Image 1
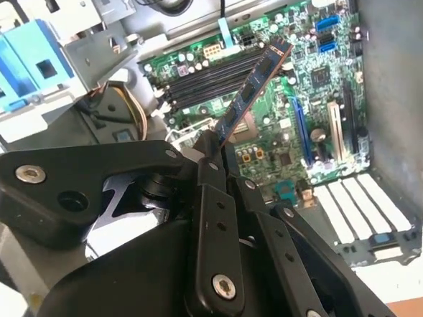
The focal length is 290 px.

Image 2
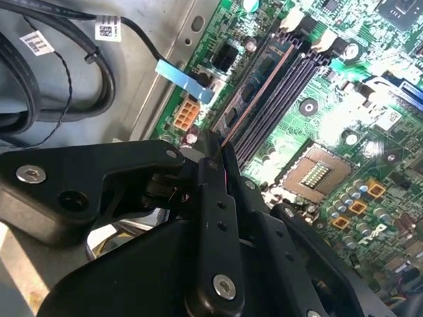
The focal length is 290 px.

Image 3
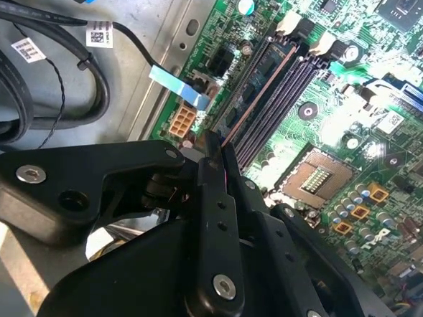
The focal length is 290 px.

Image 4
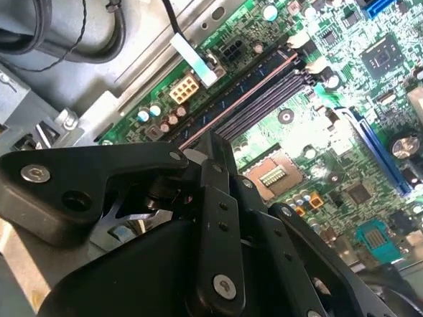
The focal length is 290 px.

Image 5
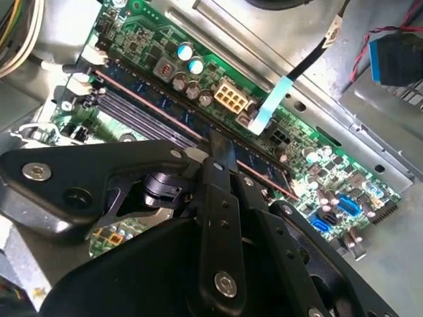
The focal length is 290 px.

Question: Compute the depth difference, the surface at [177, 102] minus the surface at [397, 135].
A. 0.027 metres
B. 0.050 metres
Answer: A.

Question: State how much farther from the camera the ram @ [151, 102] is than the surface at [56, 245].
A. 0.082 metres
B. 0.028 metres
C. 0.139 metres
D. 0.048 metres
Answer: A.

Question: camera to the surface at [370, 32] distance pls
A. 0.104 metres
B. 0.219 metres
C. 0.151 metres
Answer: C.

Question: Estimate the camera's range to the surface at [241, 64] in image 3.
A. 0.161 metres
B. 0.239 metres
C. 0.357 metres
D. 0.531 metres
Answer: A.

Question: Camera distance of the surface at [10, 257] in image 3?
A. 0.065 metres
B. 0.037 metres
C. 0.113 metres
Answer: A.

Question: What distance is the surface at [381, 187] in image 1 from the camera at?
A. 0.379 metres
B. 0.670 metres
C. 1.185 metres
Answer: A.

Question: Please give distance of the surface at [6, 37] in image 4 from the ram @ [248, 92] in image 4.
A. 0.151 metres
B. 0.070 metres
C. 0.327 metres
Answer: A.

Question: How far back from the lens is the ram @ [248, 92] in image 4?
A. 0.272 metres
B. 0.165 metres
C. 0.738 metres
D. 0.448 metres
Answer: B.

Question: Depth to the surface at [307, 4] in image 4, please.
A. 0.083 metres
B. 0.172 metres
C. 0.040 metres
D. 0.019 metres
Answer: B.

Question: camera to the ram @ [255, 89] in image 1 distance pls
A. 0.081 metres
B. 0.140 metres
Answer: B.

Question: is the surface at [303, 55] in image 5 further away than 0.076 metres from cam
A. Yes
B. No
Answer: A.

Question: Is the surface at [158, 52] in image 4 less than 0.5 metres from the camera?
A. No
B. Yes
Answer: B.

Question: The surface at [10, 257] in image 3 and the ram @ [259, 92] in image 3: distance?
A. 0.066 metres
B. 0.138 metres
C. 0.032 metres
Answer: B.

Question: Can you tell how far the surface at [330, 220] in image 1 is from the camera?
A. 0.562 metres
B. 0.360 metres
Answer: B.

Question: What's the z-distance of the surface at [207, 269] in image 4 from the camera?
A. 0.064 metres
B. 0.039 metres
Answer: A.

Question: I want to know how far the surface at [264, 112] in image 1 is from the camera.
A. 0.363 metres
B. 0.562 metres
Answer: A.

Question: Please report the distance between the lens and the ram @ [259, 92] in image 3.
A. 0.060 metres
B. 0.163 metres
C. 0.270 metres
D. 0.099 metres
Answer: B.

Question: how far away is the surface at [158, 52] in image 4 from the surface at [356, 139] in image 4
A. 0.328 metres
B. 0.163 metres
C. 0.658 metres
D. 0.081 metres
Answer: B.

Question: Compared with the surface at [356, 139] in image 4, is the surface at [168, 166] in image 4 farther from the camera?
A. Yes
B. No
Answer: B.

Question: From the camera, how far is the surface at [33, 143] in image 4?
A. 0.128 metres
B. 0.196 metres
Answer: B.

